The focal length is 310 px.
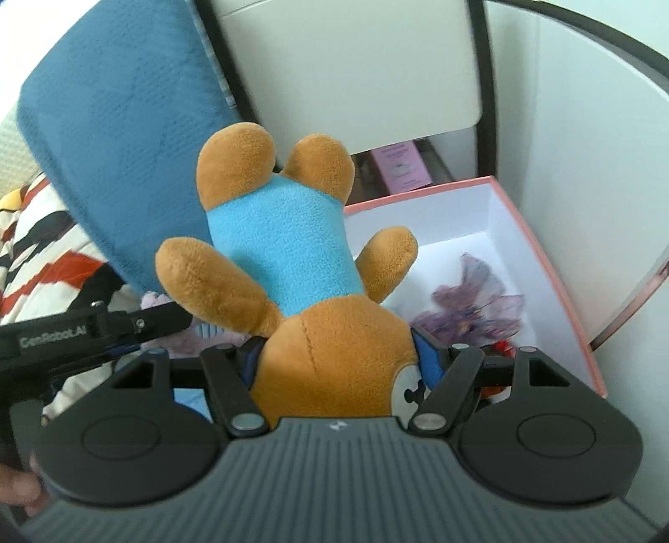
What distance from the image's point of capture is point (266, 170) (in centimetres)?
12.5

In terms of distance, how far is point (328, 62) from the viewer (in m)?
0.301

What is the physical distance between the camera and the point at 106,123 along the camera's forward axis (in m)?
0.281

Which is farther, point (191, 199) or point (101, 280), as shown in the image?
point (101, 280)

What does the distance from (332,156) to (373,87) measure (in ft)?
0.843

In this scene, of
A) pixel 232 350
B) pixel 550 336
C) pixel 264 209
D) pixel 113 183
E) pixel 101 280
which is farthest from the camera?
pixel 101 280

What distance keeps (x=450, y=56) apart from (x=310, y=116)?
195 millimetres

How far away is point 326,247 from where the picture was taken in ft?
0.398

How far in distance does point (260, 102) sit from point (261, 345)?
318 millimetres

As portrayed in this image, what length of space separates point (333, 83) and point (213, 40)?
0.151 meters

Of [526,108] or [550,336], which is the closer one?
[550,336]

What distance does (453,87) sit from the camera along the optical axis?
0.327m

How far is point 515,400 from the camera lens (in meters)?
0.057

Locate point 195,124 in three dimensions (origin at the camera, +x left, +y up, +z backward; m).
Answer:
(0.158, 0.152, -0.293)

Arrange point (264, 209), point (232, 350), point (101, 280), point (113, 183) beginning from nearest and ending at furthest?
point (232, 350), point (264, 209), point (113, 183), point (101, 280)

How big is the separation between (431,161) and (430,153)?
5.0cm

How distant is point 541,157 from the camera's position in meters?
0.390

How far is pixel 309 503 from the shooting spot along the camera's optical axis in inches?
1.39

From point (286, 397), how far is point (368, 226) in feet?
1.212

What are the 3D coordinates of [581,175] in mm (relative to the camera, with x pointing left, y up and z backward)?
(-327, 112, -297)

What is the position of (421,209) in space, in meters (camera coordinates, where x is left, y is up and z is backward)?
(-0.124, 0.073, -0.427)

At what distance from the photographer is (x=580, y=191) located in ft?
1.004
